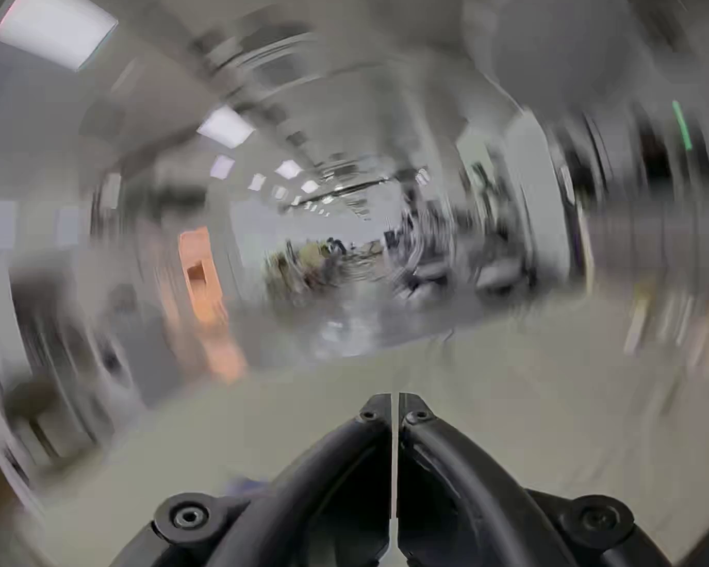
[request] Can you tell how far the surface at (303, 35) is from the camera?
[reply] 2.394 metres
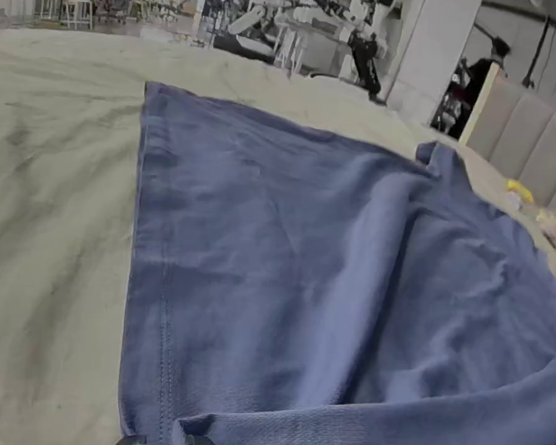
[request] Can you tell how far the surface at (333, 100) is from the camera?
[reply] 0.845 metres
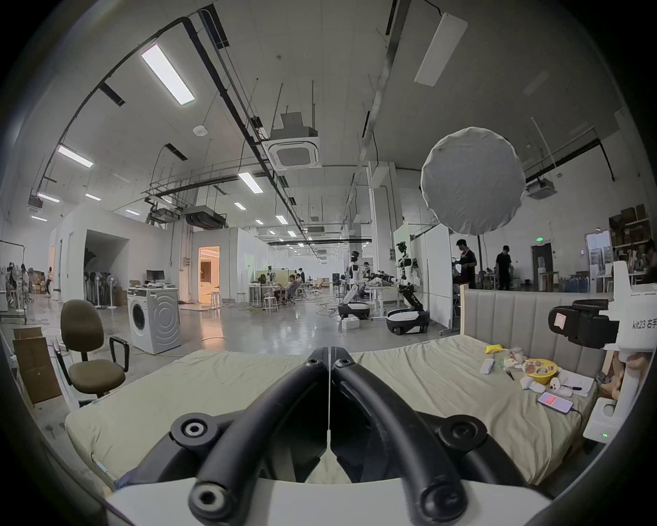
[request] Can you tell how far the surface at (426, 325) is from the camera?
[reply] 2.808 metres
